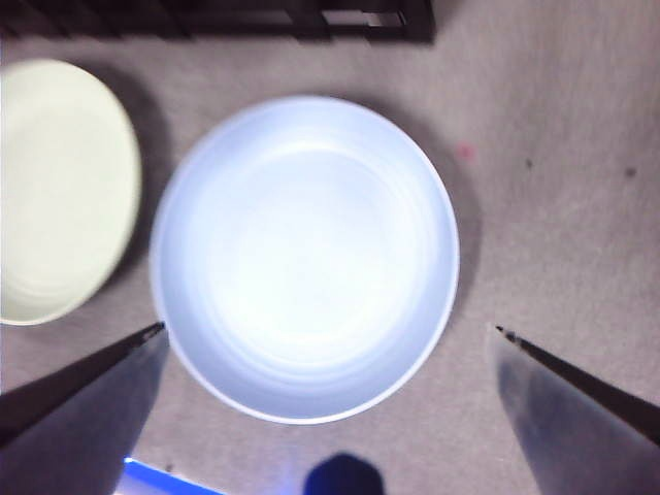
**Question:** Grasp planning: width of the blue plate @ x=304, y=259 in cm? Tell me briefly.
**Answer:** In reality, the blue plate @ x=304, y=259 is 20.1 cm wide.

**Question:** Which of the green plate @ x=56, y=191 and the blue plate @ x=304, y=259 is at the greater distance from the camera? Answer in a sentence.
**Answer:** In this photo, of the green plate @ x=56, y=191 and the blue plate @ x=304, y=259, the more distant one is the green plate.

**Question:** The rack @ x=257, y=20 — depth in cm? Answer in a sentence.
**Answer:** By my estimate, the rack @ x=257, y=20 is 31.1 cm from the camera.

